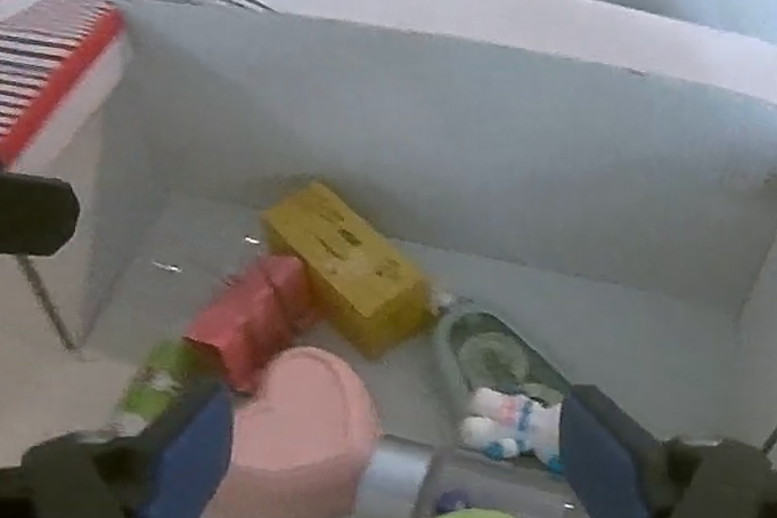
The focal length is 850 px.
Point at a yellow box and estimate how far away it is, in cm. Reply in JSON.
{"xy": [348, 261], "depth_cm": 33.5}
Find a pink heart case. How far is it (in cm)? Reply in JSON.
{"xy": [296, 439], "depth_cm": 29.3}
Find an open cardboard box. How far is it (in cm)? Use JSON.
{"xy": [530, 155], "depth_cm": 32.8}
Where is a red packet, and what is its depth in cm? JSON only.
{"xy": [252, 309], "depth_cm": 32.3}
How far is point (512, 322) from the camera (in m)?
0.334
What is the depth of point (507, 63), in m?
0.304
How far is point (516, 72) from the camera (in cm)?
30.6
